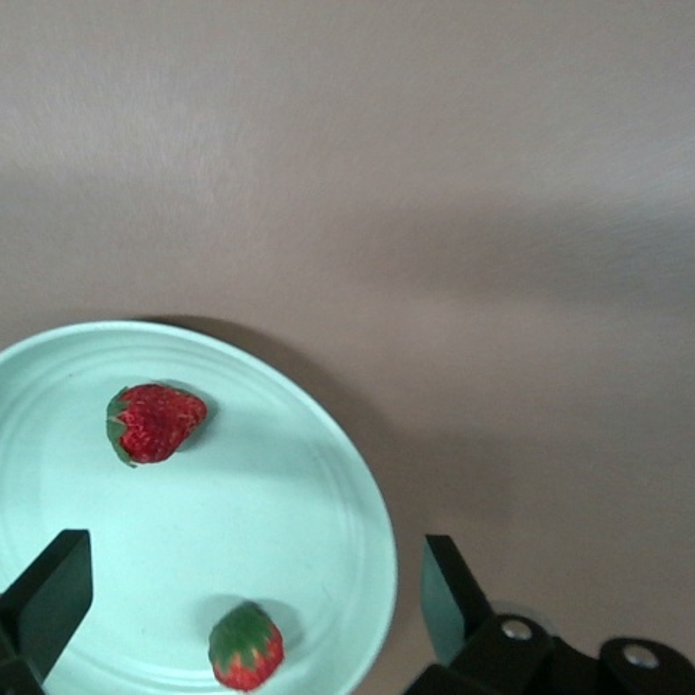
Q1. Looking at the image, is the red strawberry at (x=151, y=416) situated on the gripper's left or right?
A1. left

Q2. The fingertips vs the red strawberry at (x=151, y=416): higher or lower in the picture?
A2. lower

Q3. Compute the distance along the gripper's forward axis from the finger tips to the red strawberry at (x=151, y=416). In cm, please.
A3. 4.6 cm

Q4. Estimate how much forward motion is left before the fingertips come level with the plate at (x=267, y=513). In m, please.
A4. 0.072 m

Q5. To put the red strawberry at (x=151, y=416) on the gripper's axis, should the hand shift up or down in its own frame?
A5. up

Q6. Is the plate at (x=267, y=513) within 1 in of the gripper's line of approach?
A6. yes

